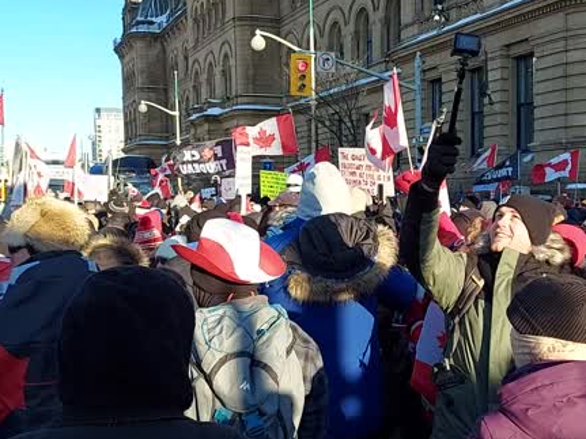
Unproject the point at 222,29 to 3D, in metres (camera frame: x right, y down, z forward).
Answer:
(-5.29, -14.32, 55.31)

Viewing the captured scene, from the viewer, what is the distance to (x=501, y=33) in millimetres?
25077

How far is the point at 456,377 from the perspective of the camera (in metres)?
3.35

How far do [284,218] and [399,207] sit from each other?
597 cm

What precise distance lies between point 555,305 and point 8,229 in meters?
2.91

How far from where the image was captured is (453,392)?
3345mm

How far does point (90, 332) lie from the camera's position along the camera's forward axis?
1.61 m

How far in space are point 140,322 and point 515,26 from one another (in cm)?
2496

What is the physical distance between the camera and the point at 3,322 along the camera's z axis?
3127 mm

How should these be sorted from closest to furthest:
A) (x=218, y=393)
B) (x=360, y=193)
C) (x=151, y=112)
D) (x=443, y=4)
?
(x=218, y=393) < (x=360, y=193) < (x=443, y=4) < (x=151, y=112)

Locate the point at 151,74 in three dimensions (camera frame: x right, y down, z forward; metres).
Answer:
(-15.29, -15.80, 80.39)

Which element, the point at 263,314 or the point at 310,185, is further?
the point at 310,185

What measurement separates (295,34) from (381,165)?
36628 millimetres

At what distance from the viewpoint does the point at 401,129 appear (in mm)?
10391

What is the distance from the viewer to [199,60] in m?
63.0

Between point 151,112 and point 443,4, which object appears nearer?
point 443,4

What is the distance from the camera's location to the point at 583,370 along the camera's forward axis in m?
2.12

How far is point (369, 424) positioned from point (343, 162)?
8.44 meters

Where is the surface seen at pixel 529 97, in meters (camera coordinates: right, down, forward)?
(8.26, -4.28, 24.96)

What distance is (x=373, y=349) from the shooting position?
3991 millimetres

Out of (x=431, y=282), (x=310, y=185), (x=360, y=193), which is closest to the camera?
(x=431, y=282)

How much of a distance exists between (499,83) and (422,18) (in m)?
6.40

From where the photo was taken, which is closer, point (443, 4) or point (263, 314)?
point (263, 314)
